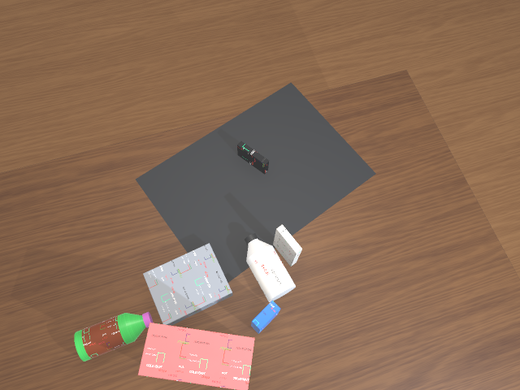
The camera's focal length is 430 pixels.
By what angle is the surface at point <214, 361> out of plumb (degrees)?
90

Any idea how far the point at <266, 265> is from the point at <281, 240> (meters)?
0.06

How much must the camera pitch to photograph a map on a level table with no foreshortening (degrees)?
22

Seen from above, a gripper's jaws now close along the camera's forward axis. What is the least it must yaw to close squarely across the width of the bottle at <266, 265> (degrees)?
61

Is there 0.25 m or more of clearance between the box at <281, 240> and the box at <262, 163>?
no

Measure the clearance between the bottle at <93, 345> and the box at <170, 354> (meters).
0.04

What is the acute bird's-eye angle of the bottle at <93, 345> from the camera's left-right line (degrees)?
22

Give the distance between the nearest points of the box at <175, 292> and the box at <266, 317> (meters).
0.07

